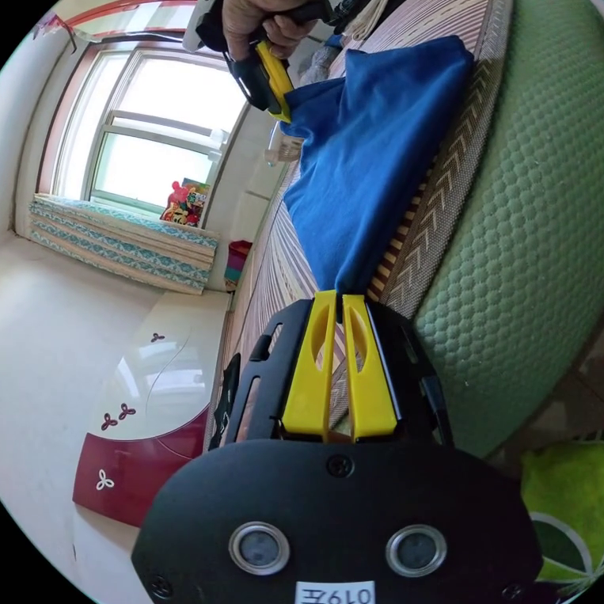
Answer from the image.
Looking through the camera, point (162, 259) is about 10.1 feet away.
Comparing point (211, 429) with point (191, 133), the nearer to the camera is point (211, 429).
Of point (230, 142) and point (187, 203), the camera is farther from point (187, 203).
Taking depth into account, point (222, 271) and point (191, 133) are 7.6 feet apart.
